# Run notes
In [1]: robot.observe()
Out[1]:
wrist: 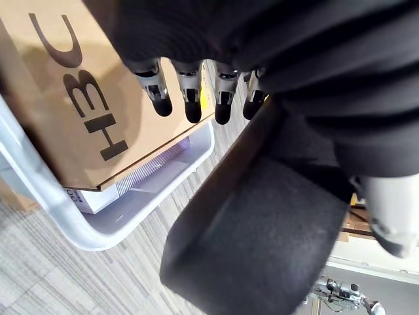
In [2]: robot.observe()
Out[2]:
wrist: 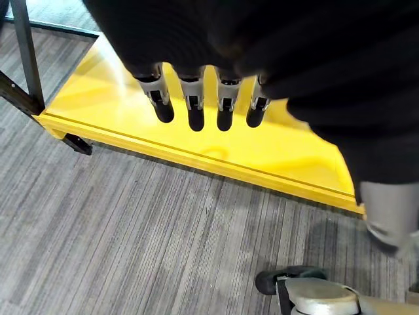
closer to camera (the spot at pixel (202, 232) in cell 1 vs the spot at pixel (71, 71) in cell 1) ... The spot at pixel (202, 232) in cell 1.
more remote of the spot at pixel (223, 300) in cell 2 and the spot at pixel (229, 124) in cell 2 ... The spot at pixel (223, 300) in cell 2.
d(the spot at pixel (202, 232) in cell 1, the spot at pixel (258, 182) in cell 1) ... 3.0 cm.
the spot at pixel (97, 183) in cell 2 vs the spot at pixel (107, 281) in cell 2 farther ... The spot at pixel (97, 183) in cell 2.
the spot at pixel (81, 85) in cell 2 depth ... 48.7 cm.
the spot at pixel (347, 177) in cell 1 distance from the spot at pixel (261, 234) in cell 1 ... 4.1 cm.
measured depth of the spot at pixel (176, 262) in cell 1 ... 7.7 cm.
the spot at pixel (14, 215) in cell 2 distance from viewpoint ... 58.4 cm.
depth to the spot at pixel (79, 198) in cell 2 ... 59.9 cm.
